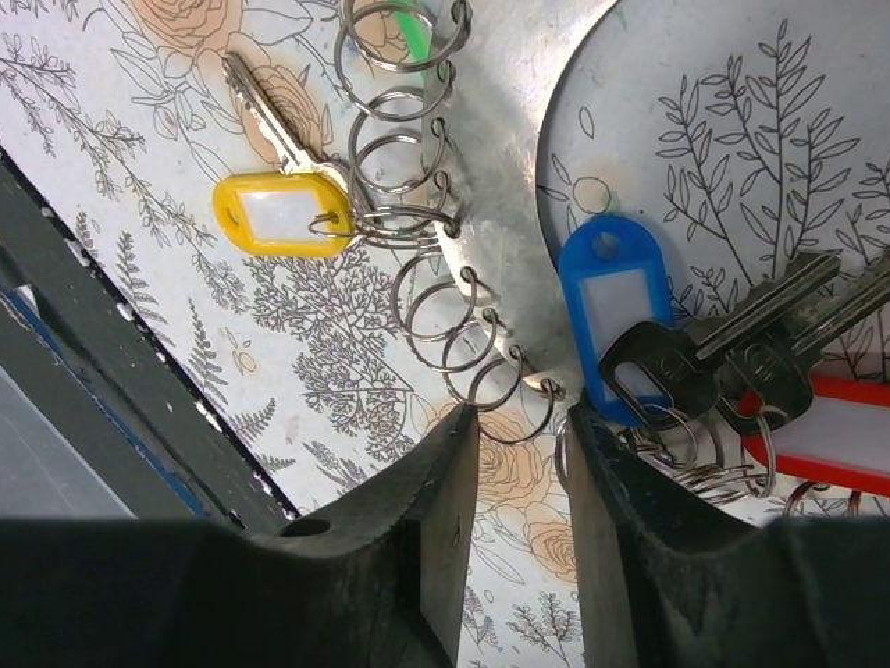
Query: To bring the yellow tag near column 270, row 205 over to the bare silver key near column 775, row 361, does the robot need to move it down or up in the image?
Result: Down.
Query: For the blue tag near column 611, row 258 to end up at the bare silver key, does it shift right or left?
Result: Right.
Query: Suppose the yellow tag near column 270, row 205 doesn't move. Would the gripper need to move left to come in line with it?
Result: Yes.
Query: For moving the blue tag near column 611, row 258 to the bare silver key, state the direction in the image: up or down.
Result: Down.
